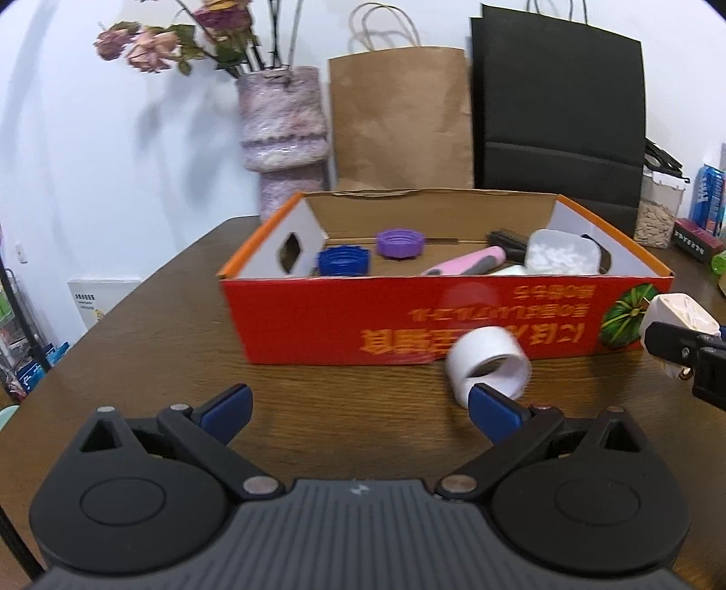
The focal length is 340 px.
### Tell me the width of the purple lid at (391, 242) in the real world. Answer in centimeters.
around 5.2 cm

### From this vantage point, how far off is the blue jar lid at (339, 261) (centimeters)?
around 34.7 cm

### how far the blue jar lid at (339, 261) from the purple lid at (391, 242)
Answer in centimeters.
around 6.3 cm

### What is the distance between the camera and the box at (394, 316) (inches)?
around 8.0 in

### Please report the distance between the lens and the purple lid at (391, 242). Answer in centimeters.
around 36.5 cm

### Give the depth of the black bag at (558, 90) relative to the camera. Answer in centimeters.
around 32.4 cm

